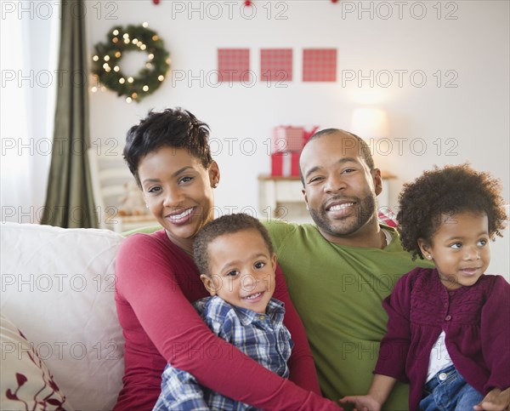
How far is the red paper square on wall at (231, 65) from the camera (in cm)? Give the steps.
Endpoints: (233, 48), (233, 82)
Physical size ≈ 31.2 cm
Size in pixels = 82 − 48 = 34 px
Focal length ≈ 560 px
Distance = focal length × physical size / size in pixels = 560 × 31.2 / 34 = 513.9 cm
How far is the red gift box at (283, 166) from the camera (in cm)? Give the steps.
Endpoints: (270, 164), (298, 164)
Physical size ≈ 25.4 cm
Size in pixels = 298 − 270 = 28 px
Distance = focal length × physical size / size in pixels = 560 × 25.4 / 28 = 508.0 cm
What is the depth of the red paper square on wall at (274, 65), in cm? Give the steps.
Endpoints: (276, 48), (276, 81)
Physical size ≈ 30.5 cm
Size in pixels = 81 − 48 = 33 px
Distance = focal length × physical size / size in pixels = 560 × 30.5 / 33 = 517.6 cm
